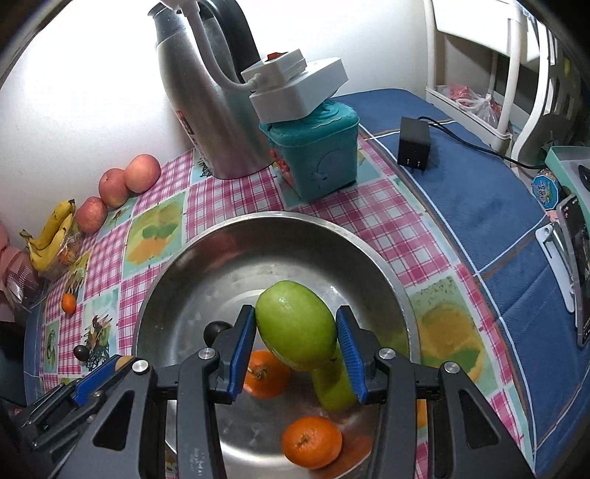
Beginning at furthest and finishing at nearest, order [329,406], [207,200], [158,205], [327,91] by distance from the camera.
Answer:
1. [158,205]
2. [207,200]
3. [327,91]
4. [329,406]

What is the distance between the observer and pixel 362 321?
16.1 cm

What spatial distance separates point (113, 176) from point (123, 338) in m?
0.309

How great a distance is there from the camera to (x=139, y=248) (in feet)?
0.868

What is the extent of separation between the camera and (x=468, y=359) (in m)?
0.125

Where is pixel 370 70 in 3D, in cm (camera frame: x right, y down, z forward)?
(15.7, -37.6, 33.1)

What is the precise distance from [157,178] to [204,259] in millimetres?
262

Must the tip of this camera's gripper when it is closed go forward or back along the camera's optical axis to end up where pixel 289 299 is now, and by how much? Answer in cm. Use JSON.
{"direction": "back", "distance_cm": 1.8}

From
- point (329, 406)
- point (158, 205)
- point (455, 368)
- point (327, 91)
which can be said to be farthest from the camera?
point (158, 205)

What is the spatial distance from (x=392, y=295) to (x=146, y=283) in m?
0.266

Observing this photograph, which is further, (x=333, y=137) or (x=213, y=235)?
(x=213, y=235)

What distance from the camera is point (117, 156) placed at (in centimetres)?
32.3

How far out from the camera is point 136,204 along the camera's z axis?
0.328 m

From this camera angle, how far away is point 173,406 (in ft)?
0.473

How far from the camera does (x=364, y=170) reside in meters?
0.246

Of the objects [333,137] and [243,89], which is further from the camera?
[333,137]

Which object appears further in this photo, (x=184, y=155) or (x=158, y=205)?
(x=184, y=155)

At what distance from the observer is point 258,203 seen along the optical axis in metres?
0.251

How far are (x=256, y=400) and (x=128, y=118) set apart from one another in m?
0.477

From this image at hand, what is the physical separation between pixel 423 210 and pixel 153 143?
45.9 centimetres

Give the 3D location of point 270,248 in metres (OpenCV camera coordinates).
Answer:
(-0.021, -0.005, 0.203)

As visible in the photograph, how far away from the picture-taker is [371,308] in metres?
0.157

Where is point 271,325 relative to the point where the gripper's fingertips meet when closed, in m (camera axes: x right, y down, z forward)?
(-0.012, -0.001, -0.022)

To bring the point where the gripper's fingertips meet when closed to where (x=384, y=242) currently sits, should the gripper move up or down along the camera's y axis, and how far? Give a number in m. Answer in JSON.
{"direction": "up", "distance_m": 0.047}

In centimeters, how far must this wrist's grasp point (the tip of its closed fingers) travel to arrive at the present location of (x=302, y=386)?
6.8

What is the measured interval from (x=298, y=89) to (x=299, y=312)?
0.509ft

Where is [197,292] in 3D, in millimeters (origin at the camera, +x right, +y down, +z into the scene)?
(-95, 39, 206)
